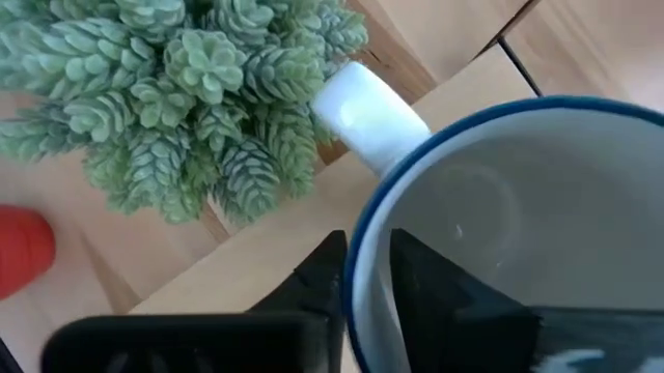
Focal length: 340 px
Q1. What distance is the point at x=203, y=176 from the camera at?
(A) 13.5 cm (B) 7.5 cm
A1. (A) 13.5 cm

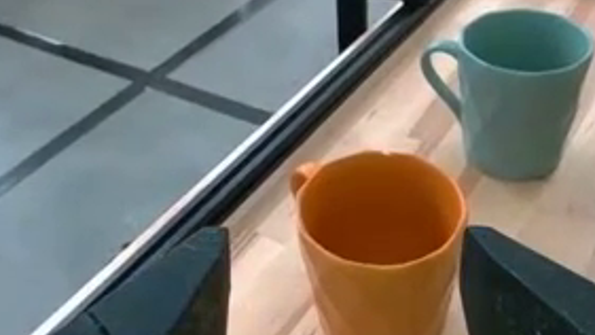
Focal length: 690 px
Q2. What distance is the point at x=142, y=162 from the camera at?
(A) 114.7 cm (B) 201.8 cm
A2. (B) 201.8 cm

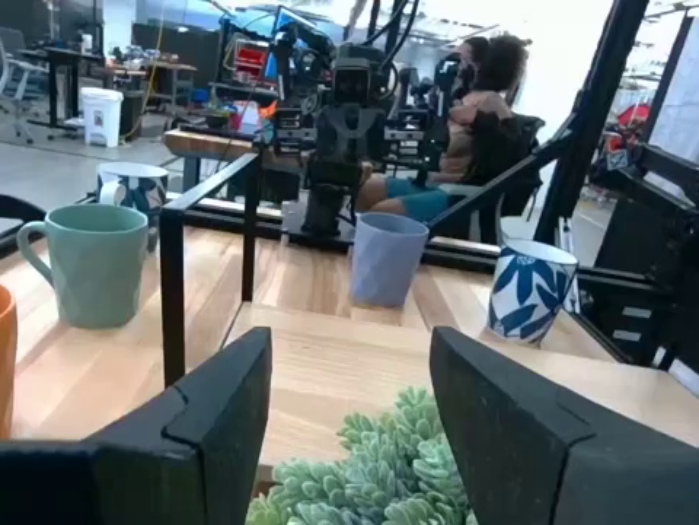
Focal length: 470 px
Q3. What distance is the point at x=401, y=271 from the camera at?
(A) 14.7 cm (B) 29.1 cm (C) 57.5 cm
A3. (C) 57.5 cm

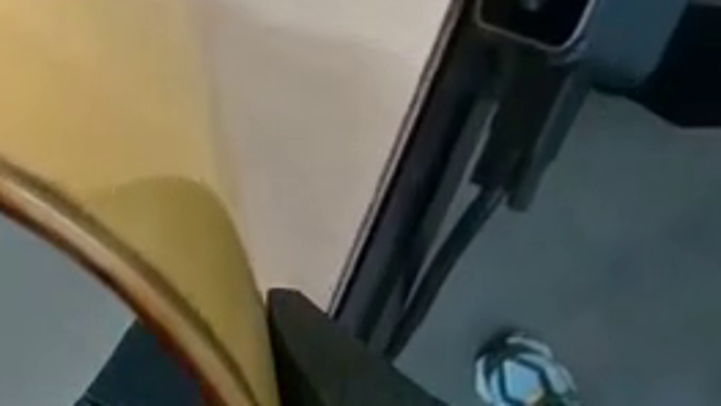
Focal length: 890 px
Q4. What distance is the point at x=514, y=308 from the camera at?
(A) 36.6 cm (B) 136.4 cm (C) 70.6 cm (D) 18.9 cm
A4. (B) 136.4 cm

